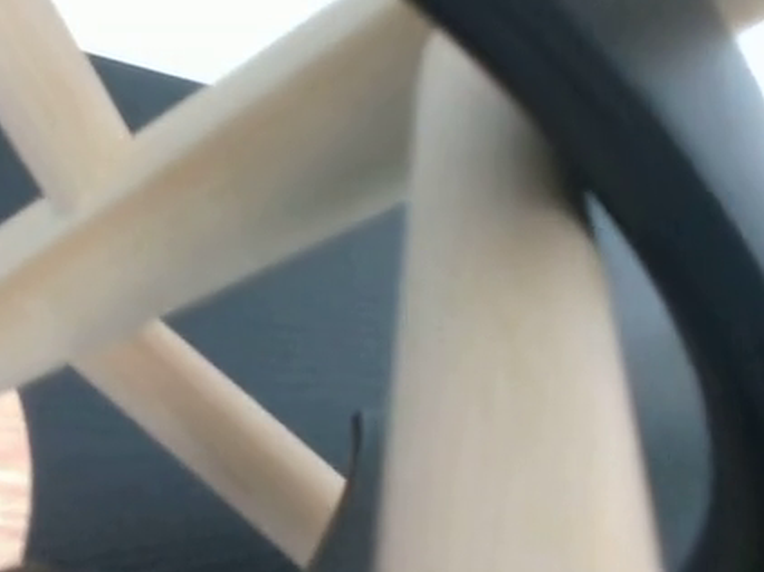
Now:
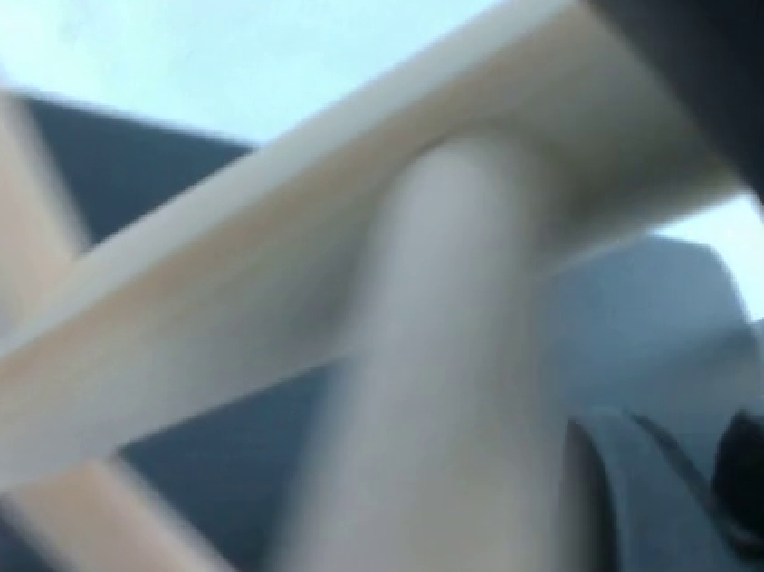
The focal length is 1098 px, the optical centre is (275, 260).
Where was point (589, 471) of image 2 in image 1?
on the gripper
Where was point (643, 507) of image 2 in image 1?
on the gripper
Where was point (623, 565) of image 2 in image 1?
on the gripper
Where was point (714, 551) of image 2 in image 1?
on the gripper
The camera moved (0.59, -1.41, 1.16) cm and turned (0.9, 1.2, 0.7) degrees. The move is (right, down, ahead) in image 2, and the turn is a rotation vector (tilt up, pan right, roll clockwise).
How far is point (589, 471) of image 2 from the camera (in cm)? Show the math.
Match in image 1: it moves with the camera, so can't triangulate
Depth ≈ 10.6 cm
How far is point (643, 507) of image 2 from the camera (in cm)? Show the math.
Match in image 1: it moves with the camera, so can't triangulate
Depth ≈ 9.5 cm
